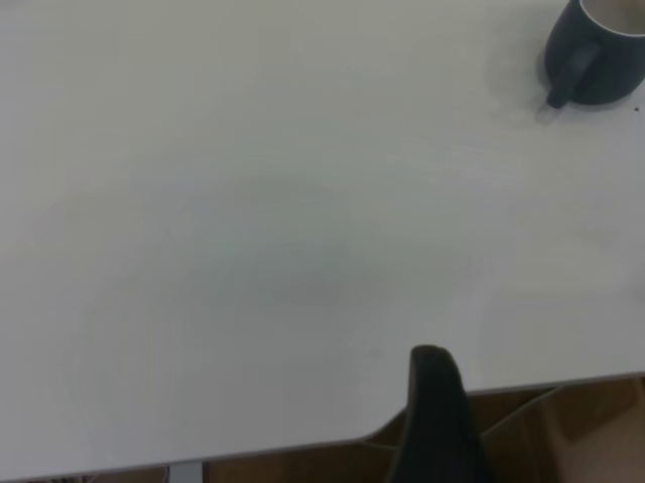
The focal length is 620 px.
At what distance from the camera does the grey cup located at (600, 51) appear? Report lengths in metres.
0.47 m.
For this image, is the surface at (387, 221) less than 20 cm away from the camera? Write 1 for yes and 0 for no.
0
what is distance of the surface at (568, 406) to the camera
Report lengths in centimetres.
143 cm.
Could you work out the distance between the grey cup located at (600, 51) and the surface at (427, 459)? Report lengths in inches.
18 in.
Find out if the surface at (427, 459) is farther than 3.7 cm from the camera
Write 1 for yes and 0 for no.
1
